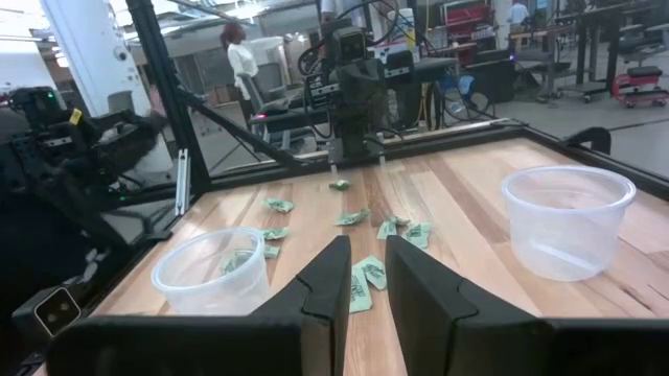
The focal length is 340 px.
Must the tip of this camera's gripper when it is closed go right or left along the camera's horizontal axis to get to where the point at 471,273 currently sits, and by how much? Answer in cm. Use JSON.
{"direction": "right", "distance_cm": 13.8}

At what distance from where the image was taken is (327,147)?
2.648 ft

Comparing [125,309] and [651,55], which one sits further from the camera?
[651,55]

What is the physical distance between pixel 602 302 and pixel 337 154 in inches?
21.46

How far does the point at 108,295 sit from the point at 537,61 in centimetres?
493.4

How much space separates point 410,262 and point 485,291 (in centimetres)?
2.0

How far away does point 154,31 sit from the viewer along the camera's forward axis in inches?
26.23

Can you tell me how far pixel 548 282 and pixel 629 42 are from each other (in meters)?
5.228

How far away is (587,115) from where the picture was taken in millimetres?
3616

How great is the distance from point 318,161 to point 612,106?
4.427 meters

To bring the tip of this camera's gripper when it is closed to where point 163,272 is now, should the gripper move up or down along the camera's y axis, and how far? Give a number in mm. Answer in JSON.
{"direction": "down", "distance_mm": 58}

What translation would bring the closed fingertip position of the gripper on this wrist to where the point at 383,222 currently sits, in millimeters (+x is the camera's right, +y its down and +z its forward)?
(59, 29, 388)

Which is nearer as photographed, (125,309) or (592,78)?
(125,309)

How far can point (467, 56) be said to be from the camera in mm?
3932

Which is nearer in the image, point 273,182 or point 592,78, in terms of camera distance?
point 273,182

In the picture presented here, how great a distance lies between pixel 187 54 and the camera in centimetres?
378.0

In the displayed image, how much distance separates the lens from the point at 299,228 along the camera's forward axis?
534 millimetres

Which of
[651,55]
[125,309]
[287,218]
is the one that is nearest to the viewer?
[125,309]

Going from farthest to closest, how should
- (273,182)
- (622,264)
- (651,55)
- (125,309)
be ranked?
(651,55) > (273,182) > (125,309) > (622,264)

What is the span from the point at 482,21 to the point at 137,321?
14.923ft

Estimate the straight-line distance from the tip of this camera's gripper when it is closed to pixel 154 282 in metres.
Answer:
0.262

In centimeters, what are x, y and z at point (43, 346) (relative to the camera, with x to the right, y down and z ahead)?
(-31.4, 16.8, 36.2)

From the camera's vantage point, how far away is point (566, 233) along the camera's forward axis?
303 mm

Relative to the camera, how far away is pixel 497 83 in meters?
4.051

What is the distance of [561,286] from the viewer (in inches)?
12.87

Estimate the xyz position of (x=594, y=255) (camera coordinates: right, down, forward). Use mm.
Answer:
(238, 60, 309)

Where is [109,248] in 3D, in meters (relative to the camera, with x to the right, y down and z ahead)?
(-0.350, 0.089, 0.520)
